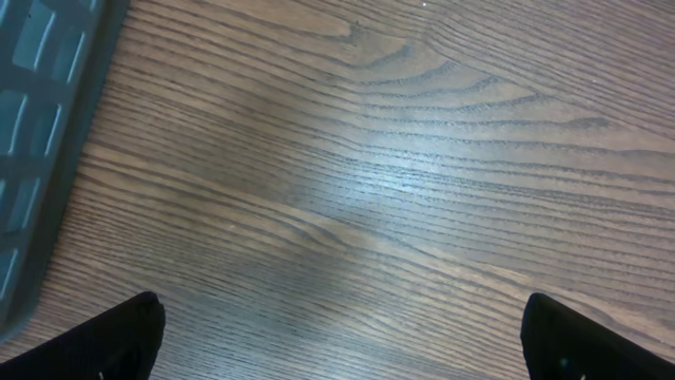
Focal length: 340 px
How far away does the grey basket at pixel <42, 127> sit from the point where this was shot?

15 cm

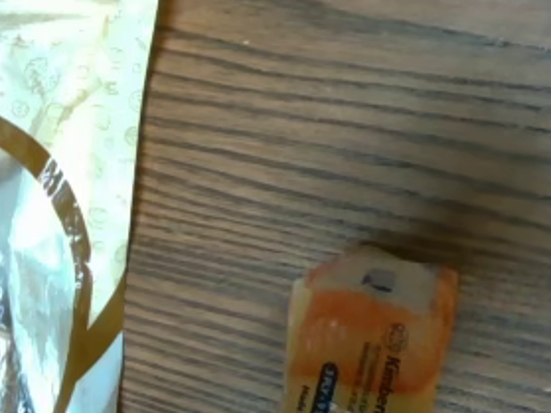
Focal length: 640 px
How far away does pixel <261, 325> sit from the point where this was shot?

16 cm

